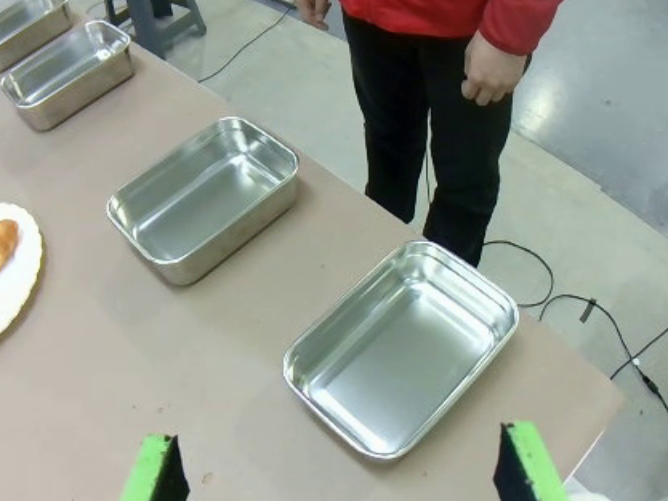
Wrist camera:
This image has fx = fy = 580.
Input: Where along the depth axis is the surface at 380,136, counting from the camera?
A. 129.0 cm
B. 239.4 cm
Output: A.
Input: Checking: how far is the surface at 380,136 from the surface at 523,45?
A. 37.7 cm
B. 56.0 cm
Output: B.
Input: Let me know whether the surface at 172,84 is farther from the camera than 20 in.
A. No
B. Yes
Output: B.
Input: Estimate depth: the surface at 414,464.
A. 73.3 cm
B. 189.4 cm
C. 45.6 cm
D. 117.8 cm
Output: C.
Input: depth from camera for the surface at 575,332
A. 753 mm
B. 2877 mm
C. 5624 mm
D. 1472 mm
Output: D.
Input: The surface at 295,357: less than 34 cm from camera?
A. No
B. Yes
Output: A.
